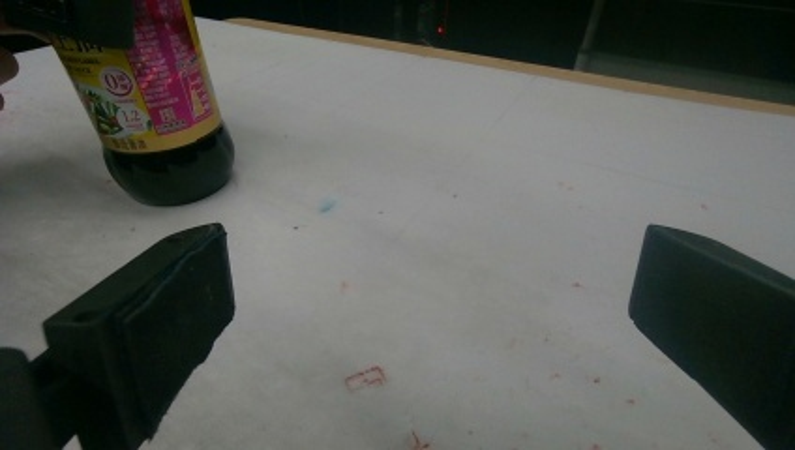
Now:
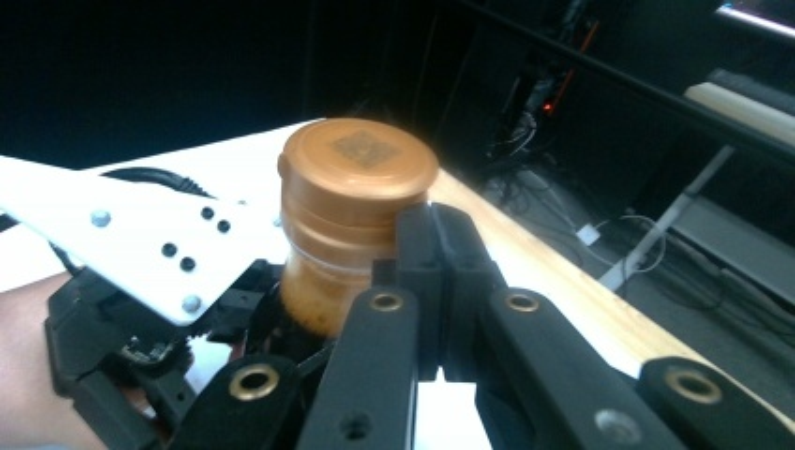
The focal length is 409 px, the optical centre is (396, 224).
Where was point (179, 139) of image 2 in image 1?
hidden
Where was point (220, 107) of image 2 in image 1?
hidden
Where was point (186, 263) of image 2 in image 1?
out of view
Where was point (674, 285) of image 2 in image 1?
hidden
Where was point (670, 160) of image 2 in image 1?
[558, 28]
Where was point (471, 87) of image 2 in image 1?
[354, 18]
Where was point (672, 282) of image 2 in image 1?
hidden
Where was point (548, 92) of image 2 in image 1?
[435, 14]
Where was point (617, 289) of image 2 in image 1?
hidden
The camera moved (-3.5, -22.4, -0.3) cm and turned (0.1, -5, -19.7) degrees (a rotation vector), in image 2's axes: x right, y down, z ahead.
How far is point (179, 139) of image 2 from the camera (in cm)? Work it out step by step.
Match in image 1: hidden, so can't triangulate
Estimated depth ~ 105.2 cm
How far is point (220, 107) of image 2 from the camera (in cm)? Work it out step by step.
Match in image 1: hidden, so can't triangulate
Estimated depth ~ 107.9 cm
